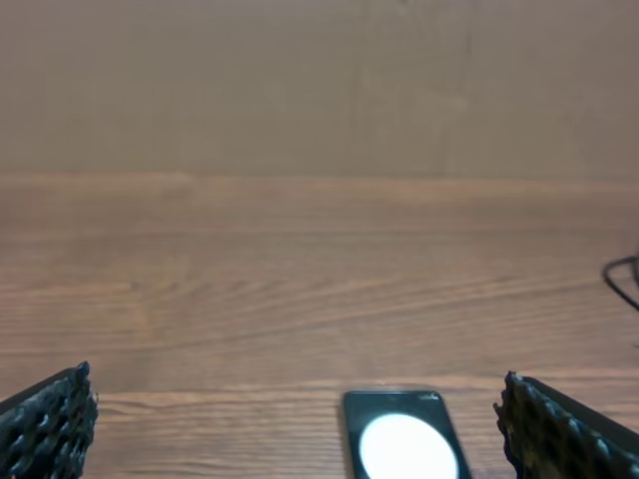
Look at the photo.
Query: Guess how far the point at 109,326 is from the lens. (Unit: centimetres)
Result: 33.4 cm.
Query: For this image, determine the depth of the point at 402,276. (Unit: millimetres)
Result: That's 427 mm.
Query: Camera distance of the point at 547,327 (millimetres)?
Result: It's 380 mm away.
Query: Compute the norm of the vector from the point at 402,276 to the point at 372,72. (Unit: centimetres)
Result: Looks like 29.4 cm.
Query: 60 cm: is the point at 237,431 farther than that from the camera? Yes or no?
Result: No.
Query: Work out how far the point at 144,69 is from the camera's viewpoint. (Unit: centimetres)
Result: It's 52.5 cm away.
